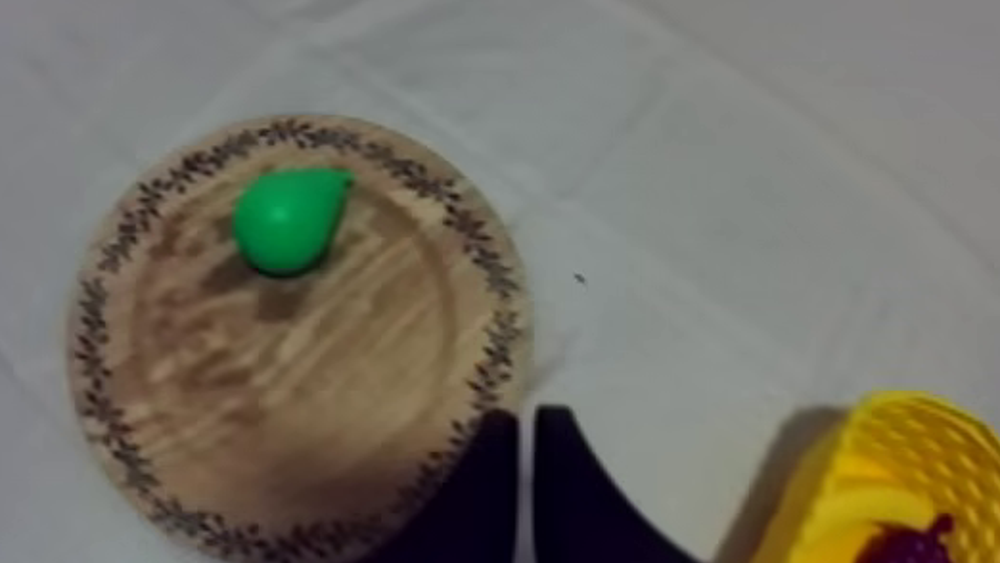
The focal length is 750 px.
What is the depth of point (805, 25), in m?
0.566
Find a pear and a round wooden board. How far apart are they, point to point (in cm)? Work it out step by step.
Pear: pixel (290, 203), depth ≈ 42.6 cm
Round wooden board: pixel (282, 397), depth ≈ 43.0 cm
Gap across the image ≈ 11.8 cm
Depth gap = 43.0 − 42.6 = 0.4 cm
Distance = √(gap across the image² + depth gap²) = √(11.8² + 0.4²) = 11.8 cm
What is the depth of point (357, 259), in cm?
47.6
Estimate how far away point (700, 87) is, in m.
0.592
